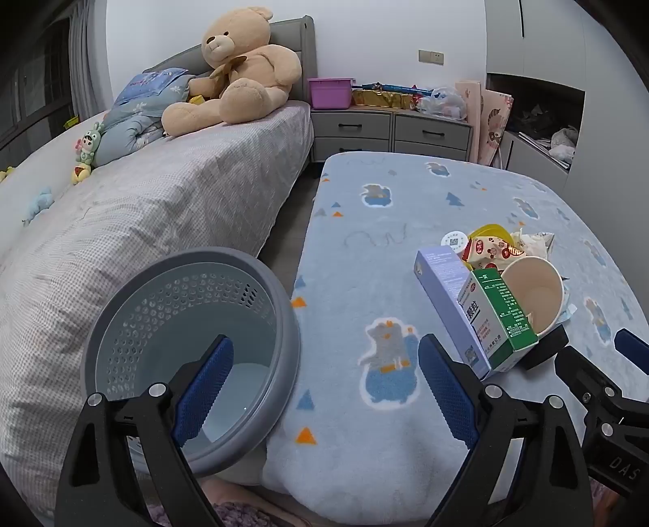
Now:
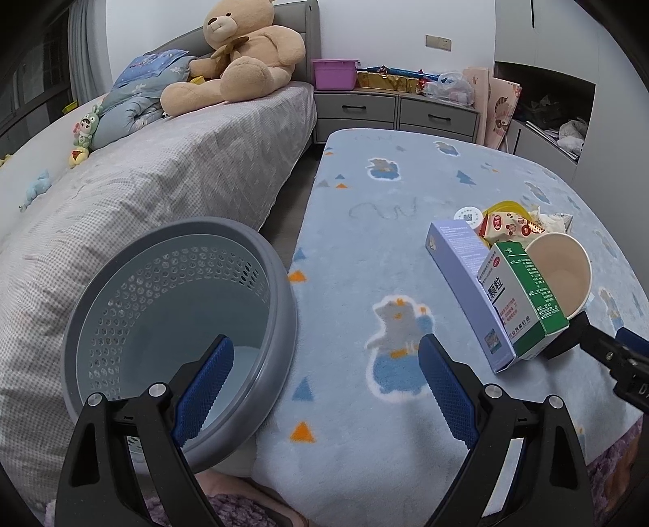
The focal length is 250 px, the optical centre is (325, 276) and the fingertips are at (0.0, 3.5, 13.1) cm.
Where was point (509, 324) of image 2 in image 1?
[484, 341]
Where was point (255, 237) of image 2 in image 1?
[259, 267]
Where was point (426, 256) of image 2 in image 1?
[413, 281]
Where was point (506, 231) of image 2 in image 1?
[488, 255]
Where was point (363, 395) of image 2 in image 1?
[356, 405]
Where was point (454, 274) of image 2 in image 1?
[438, 297]
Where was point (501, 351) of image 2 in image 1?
[478, 364]
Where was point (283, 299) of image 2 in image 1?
[287, 324]
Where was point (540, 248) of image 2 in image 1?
[515, 271]
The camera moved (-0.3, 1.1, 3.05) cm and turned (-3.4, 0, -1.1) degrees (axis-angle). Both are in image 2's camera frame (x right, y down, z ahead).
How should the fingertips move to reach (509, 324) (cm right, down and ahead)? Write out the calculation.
In image 1: (484, 341)
Lens distortion: too large to triangulate
Depth ≈ 13.9 cm
Right of the camera ≈ 12.9 cm
Down from the camera ≈ 3.4 cm
Offset = (right, down, depth) − fingertips = (12.9, 3.4, 13.9) − (0.0, 3.5, 13.1) = (12.9, -0.1, 0.8) cm
Between the fingers? no
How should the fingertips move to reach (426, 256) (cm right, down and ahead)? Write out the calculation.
In image 1: (413, 281)
Lens distortion: too large to triangulate
Depth ≈ 23.9 cm
Right of the camera ≈ 10.3 cm
Down from the camera ≈ -2.1 cm
Offset = (right, down, depth) − fingertips = (10.3, -2.1, 23.9) − (0.0, 3.5, 13.1) = (10.3, -5.6, 10.8) cm
Between the fingers? no
